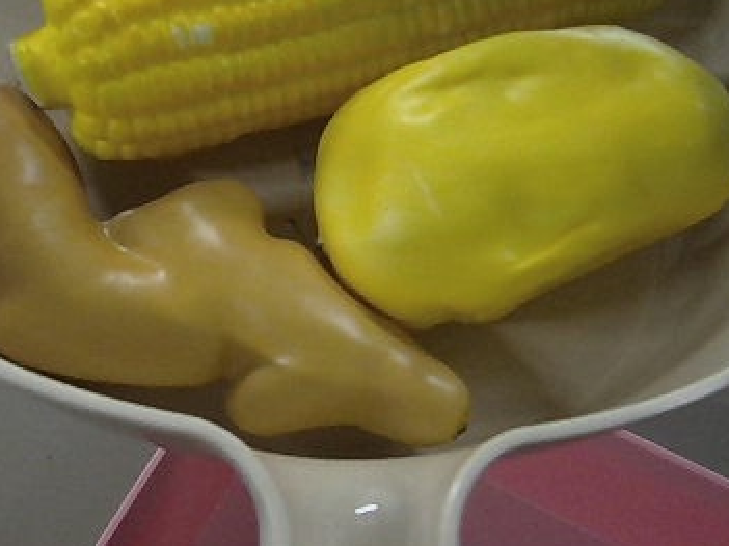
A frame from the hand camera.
Measured from the camera, the closer of the surface at (x=516, y=528) and the surface at (x=541, y=391) is the surface at (x=541, y=391).
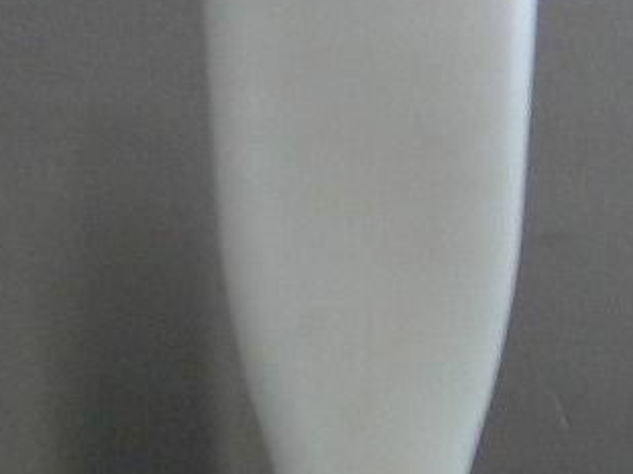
Measured from the camera, the closer of the surface at (x=379, y=446) and the surface at (x=153, y=159) is the surface at (x=379, y=446).
